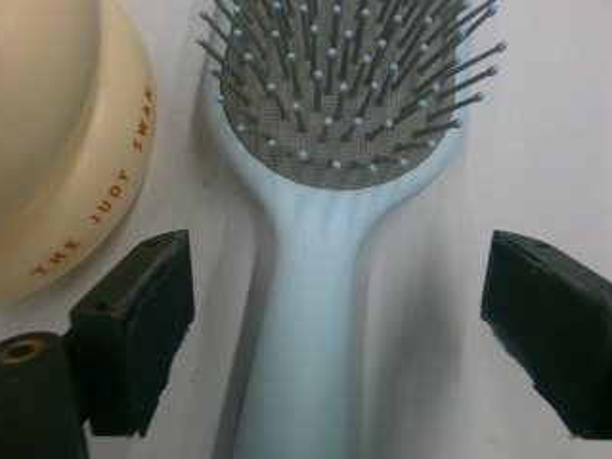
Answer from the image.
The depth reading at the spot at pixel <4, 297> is 9.9 centimetres.
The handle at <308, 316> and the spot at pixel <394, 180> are 3.9 centimetres apart.
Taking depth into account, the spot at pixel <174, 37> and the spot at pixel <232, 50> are 5.4 centimetres apart.
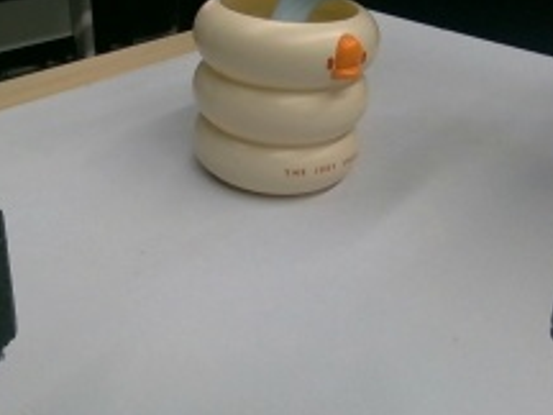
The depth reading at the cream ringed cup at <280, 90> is 28.8 centimetres.
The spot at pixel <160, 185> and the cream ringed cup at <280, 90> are 9.4 centimetres apart.
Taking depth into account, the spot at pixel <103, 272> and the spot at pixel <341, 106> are 15.1 centimetres apart.
